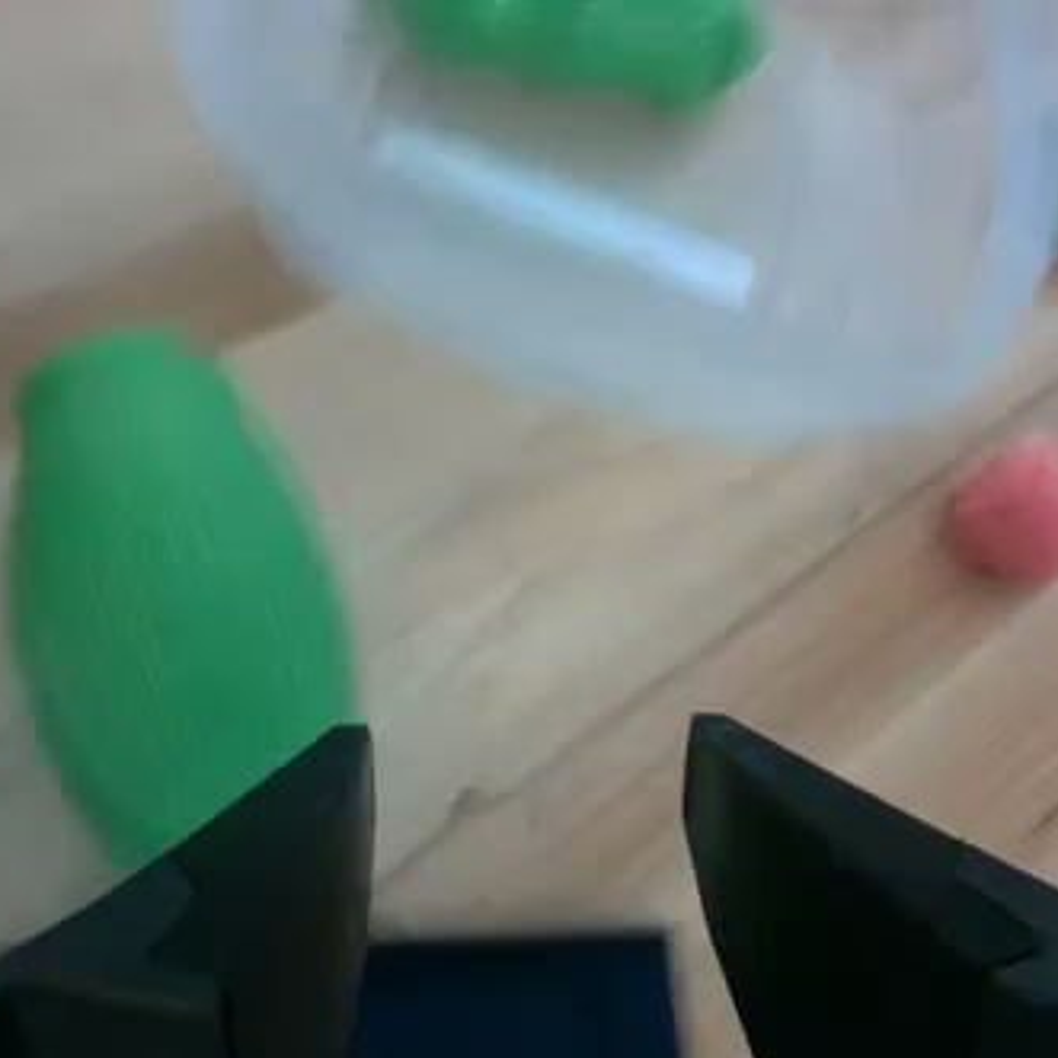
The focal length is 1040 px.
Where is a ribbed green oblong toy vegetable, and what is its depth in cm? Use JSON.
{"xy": [180, 624], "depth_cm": 13.4}
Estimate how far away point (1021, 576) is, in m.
0.22
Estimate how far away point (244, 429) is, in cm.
15.0
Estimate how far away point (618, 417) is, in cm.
21.6
